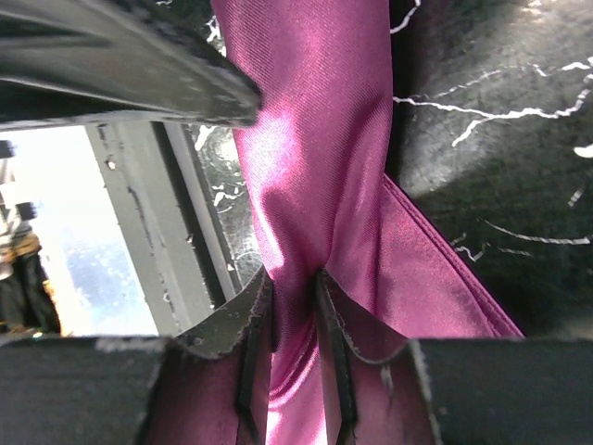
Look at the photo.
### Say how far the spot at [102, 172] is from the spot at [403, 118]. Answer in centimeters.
28.9 centimeters.

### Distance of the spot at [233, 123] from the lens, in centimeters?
9.4 centimeters.

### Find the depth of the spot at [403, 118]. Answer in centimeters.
12.2 centimeters.

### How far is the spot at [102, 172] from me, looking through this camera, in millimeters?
320 millimeters.

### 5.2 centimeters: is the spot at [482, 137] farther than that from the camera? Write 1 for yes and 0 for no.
1

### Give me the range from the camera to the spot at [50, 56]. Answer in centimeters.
7.5 centimeters.

